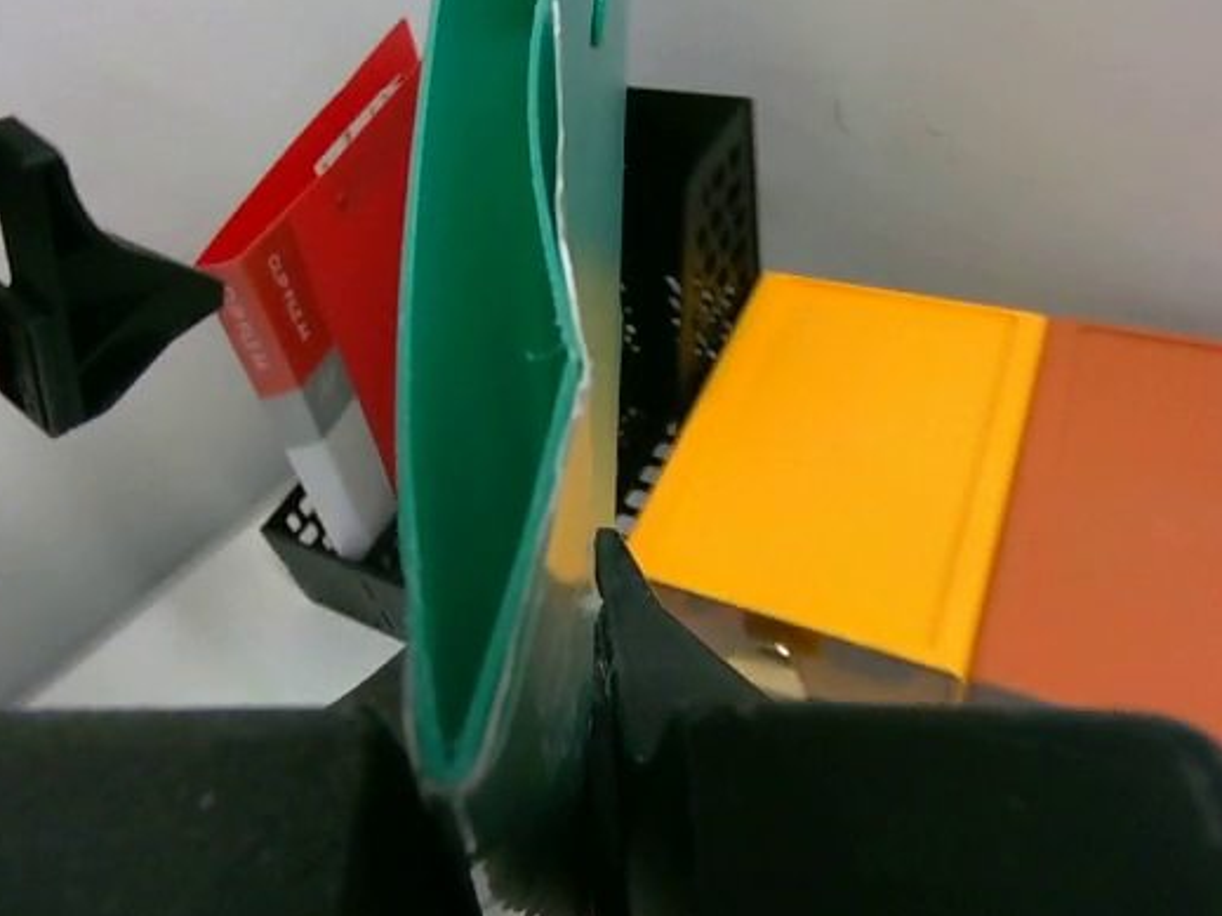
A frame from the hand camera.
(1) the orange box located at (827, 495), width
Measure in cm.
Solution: 15.7 centimetres
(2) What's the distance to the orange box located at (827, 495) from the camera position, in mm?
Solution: 450 millimetres
